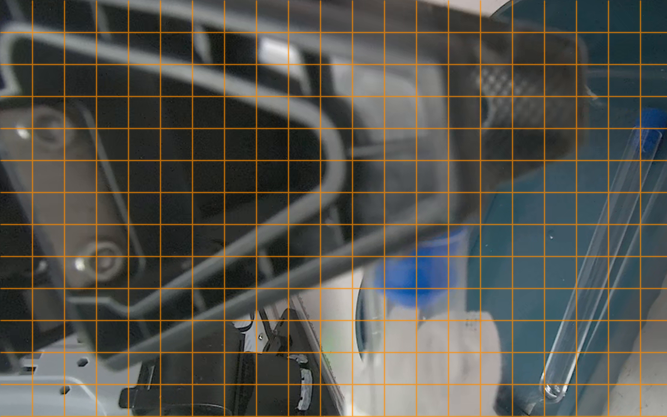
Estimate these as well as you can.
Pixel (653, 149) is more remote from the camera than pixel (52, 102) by 13 cm.
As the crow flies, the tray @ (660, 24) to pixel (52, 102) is 25 cm.
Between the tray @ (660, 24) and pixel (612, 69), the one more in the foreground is the tray @ (660, 24).
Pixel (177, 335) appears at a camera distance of 8 cm.
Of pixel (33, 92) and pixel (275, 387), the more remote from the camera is pixel (275, 387).
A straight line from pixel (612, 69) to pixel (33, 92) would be 28 cm long.
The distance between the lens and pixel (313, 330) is 42 cm.
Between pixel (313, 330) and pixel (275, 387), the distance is 7 cm.
